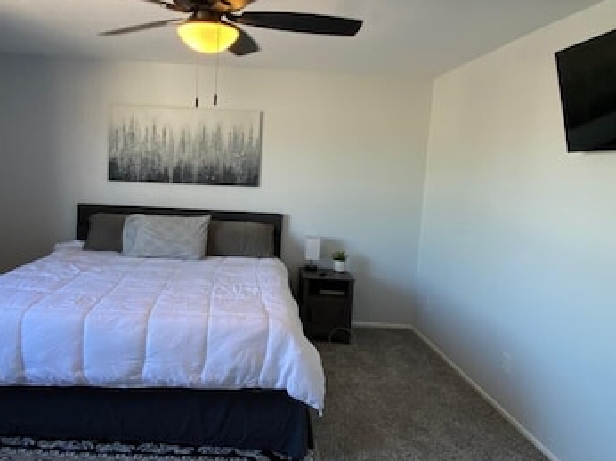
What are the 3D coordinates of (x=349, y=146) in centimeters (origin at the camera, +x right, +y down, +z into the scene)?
(35, -79, 434)

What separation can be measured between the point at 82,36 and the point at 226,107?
1.37m

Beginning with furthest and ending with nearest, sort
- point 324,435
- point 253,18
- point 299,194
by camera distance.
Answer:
point 299,194 > point 324,435 > point 253,18

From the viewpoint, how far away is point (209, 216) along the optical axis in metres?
4.05

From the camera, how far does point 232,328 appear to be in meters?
2.25

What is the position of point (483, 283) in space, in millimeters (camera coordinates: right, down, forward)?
(1188, 361, 3459)

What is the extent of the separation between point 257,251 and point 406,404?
1.66 meters

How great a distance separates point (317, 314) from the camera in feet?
13.3

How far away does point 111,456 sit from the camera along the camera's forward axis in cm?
221

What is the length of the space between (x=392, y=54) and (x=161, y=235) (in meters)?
2.31

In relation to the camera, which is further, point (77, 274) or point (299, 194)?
point (299, 194)

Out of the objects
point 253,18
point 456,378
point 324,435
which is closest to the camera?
point 253,18

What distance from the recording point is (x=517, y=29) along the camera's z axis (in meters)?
2.93

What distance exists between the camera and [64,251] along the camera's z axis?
354cm

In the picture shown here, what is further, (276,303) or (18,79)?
(18,79)

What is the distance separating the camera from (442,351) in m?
4.03

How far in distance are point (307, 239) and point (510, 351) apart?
6.07 ft

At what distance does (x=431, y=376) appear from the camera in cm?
360

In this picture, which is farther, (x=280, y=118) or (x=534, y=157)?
(x=280, y=118)

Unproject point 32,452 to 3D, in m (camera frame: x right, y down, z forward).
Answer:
(-1.37, 1.10, 2.15)

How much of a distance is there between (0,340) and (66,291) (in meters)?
0.49

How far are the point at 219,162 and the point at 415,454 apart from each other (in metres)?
2.76

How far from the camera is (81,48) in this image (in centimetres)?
348
